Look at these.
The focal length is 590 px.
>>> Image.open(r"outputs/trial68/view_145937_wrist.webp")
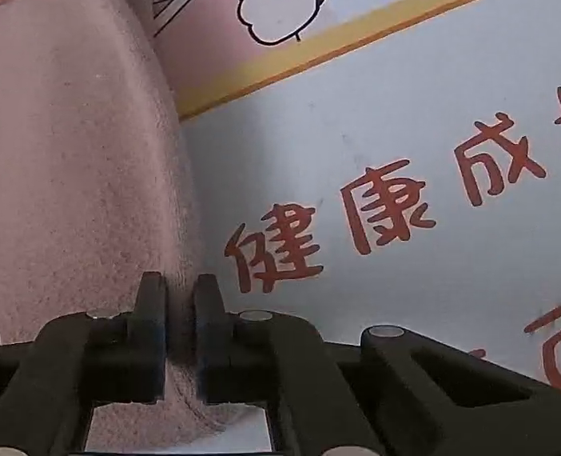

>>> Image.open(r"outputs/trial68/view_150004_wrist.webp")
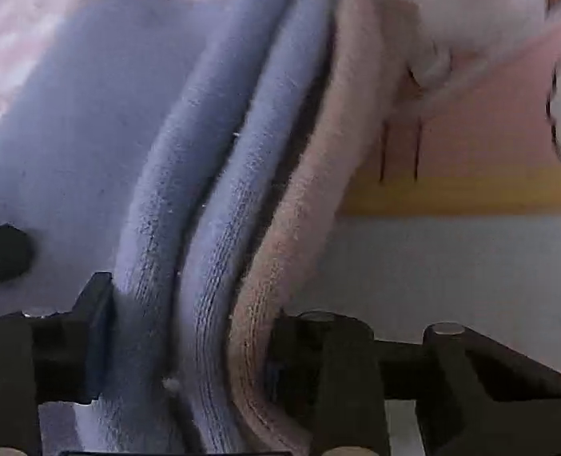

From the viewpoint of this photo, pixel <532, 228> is 7.3 in away.
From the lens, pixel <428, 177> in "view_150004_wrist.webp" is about 8.4 in away.
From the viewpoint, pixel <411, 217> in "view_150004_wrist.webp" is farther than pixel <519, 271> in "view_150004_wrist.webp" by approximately 1.1 in.
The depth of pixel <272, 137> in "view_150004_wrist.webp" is 5.2 in.
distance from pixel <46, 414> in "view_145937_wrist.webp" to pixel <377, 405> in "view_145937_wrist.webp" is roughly 1.8 in
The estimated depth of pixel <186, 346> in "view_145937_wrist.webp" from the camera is 4.9 in.
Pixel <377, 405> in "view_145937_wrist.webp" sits 3.3 in from the camera.
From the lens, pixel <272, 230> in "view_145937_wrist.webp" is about 7.2 in away.
